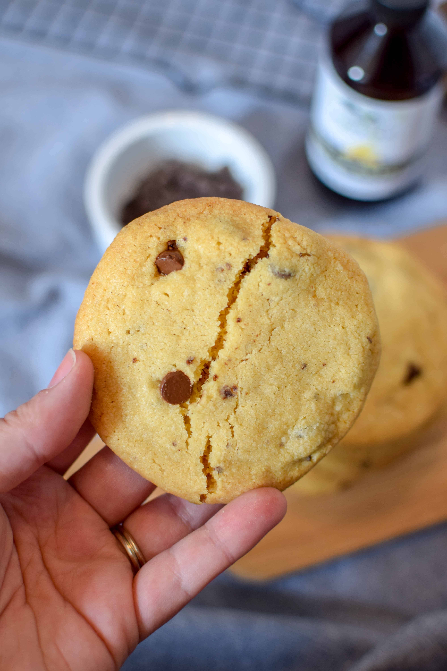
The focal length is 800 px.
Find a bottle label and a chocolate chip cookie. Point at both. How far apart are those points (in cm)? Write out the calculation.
Bottle label: at (370, 126), depth ≈ 34.8 cm
Chocolate chip cookie: at (224, 348), depth ≈ 25.2 cm
Gap across the image ≈ 11.4 cm
Depth gap = 34.8 − 25.2 = 9.6 cm
Distance = √(gap across the image² + depth gap²) = √(11.4² + 9.6²) = 14.9 cm
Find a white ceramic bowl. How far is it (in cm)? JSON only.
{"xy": [164, 146], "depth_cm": 37.8}
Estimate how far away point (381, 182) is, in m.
0.379
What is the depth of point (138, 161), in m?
0.375
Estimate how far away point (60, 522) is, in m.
0.287
